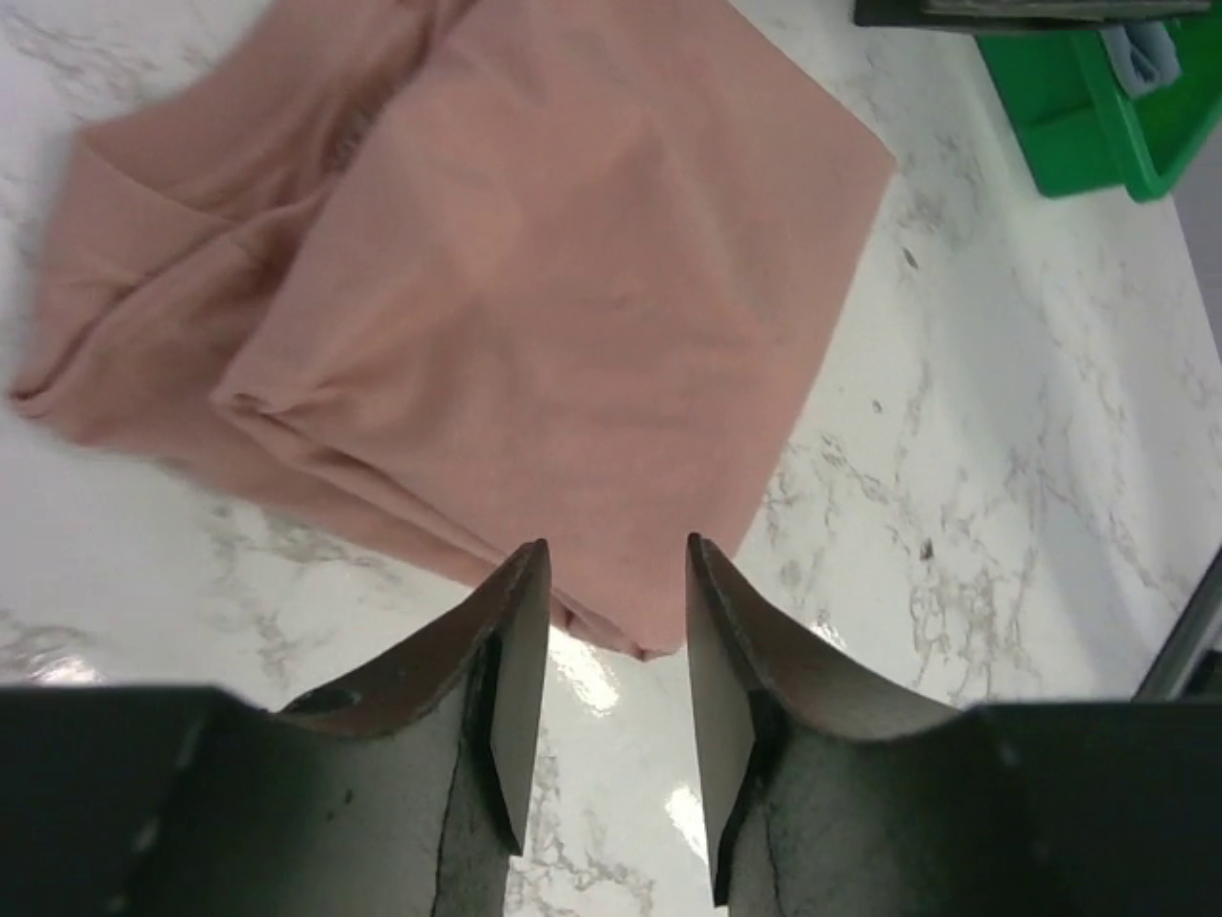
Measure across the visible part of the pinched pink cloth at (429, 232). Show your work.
Real size ≈ 24.3 cm
Edges: (129, 116), (811, 380)
Apparent size = √((811 − 129)² + (380 − 116)²) = 731 px
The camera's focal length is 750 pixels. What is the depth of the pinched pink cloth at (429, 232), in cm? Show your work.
Depth = focal length × real size / apparent size = 750 × 24.3 / 731 = 24.9 cm
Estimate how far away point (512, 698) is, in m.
0.097
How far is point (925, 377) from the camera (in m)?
0.390
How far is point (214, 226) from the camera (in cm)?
22.2
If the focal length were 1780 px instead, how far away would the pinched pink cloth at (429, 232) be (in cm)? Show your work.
Depth = focal length × real size / apparent size = 1780 × 24.3 / 731 = 59.2 cm
